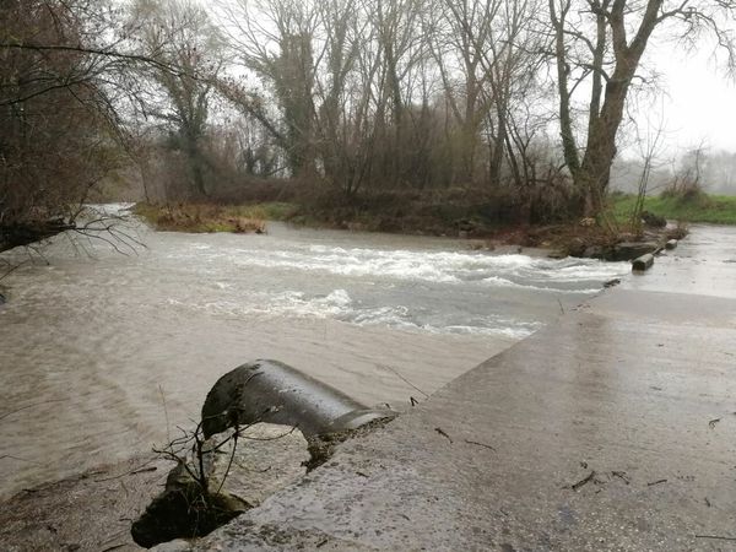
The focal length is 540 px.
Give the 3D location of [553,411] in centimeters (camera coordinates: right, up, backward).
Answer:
(105, -77, -309)

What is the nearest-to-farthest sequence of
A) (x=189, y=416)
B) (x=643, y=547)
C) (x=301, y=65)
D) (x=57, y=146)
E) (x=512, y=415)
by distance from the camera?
(x=643, y=547), (x=512, y=415), (x=189, y=416), (x=57, y=146), (x=301, y=65)

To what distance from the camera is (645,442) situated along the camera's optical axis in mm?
2742

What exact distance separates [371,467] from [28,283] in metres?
12.0

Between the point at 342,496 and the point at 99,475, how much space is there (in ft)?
8.21

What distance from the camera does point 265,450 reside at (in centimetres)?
259

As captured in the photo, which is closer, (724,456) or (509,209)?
(724,456)

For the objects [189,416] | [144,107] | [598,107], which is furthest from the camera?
[598,107]

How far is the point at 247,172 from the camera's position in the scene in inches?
1766

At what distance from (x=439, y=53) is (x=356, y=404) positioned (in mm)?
27095

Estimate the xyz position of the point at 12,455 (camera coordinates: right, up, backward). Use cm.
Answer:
(-271, -137, -416)

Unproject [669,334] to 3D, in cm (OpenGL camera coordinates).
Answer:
(273, -53, -495)

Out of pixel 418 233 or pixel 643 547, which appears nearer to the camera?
pixel 643 547

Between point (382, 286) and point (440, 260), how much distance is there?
435 centimetres

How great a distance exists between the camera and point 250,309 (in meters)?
9.02

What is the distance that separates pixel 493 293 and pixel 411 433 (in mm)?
7883

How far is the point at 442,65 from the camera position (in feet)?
91.4

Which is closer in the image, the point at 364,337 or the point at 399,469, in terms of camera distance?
the point at 399,469

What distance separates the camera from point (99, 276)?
498 inches

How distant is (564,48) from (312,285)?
1473 centimetres

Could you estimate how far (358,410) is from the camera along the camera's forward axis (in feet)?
10.5

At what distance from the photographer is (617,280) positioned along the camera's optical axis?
835cm

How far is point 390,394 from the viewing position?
5.36 meters
